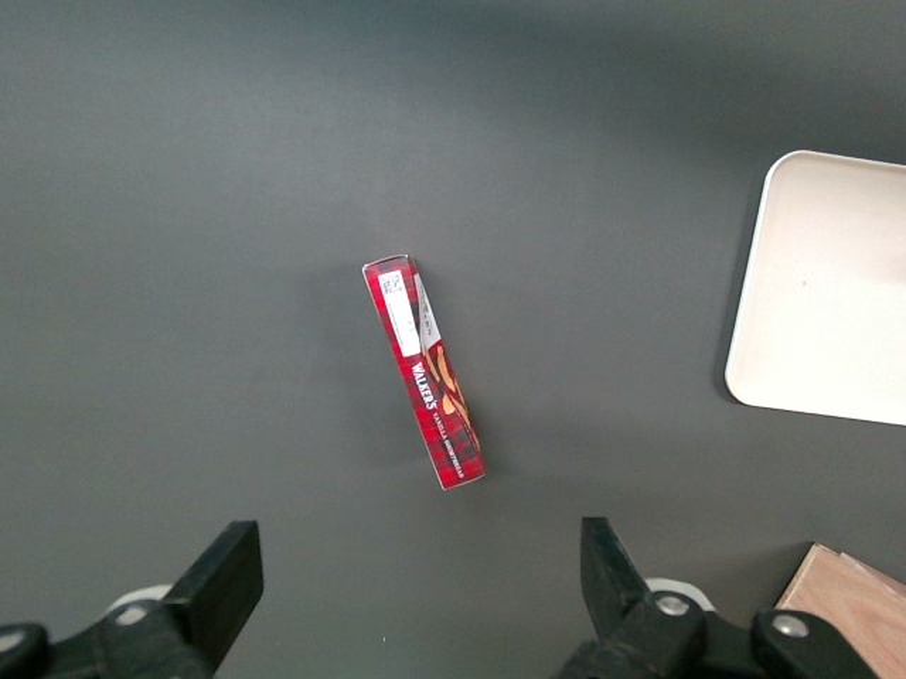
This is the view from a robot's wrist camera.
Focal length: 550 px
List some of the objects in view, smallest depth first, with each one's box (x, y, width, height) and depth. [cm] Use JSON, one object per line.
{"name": "red Walkers box", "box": [362, 255, 122, 234], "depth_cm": 47.0}
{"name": "light wooden block", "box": [777, 545, 129, 134], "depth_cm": 53.8}
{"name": "white plastic tray", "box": [726, 151, 180, 273], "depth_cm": 58.0}

